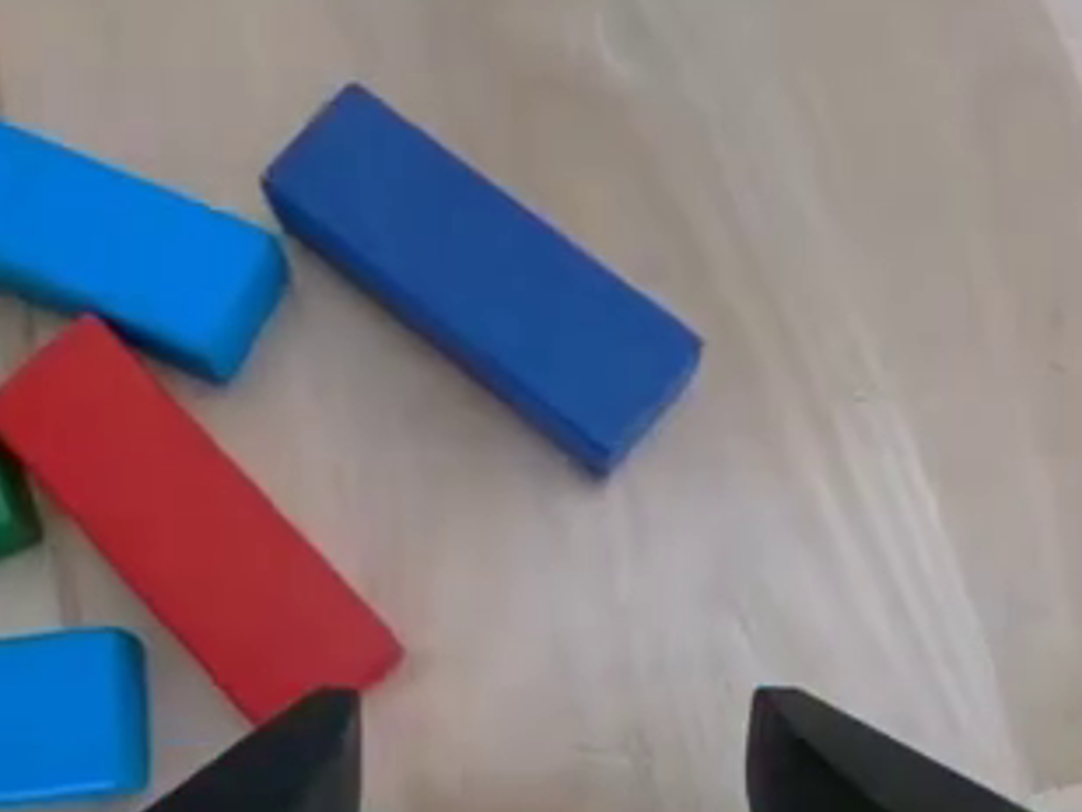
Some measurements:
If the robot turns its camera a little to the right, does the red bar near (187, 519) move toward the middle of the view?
no

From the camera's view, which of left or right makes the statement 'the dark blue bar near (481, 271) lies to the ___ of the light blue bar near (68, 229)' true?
right

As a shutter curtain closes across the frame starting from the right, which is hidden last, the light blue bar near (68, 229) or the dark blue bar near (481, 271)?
the light blue bar

